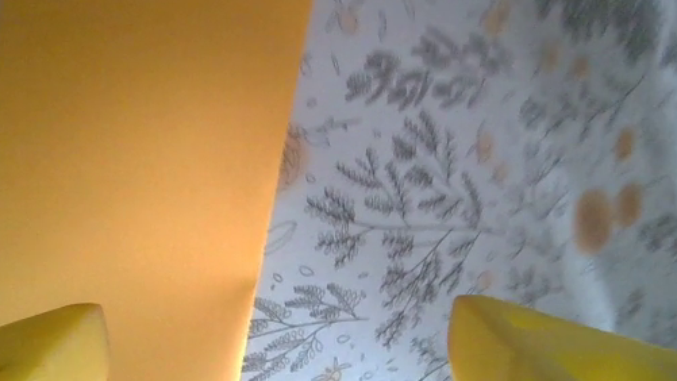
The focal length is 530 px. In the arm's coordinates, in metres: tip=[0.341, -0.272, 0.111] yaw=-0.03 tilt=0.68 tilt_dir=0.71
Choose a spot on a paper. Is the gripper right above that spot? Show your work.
Paper: at (130, 146)
Where the gripper would land: (134, 238)
Gap right in the image: about -0.001 m
Gap up in the image: about 0.030 m
Image right, in the arm's axes = (cos(yaw), sin(yaw)) = (cos(-0.03), sin(-0.03)) = (1.000, -0.030)
Image up, in the arm's axes = (-sin(yaw), cos(yaw)) = (0.030, 1.000)
Move = gap right * image right + gap up * image up = -0.001 * (1.000, -0.030) + 0.030 * (0.030, 1.000) = (0.000, 0.030) m
Target = tip + move = (0.341, -0.272) + (0.000, 0.030) = (0.341, -0.242) m
Length of the move = sqrt(0.000^2 + 0.030^2) = 0.030 m
Lined up (within 0.02 m)? 0.030 >= 0.02, so no
